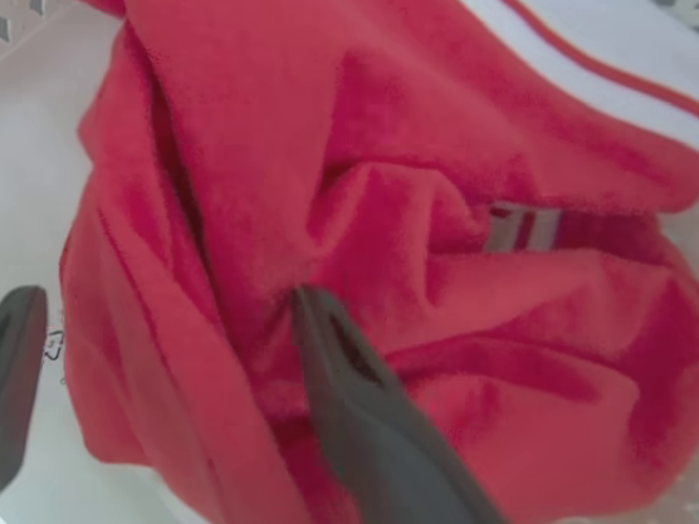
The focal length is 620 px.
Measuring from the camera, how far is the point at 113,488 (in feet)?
0.544

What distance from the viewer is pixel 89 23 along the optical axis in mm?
167

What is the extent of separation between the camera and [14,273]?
6.20 inches

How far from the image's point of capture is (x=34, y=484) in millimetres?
159

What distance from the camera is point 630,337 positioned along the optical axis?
140 mm

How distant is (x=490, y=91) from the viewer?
0.129 meters

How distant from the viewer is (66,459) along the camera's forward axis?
0.162 metres

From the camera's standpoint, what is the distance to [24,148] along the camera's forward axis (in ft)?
0.533
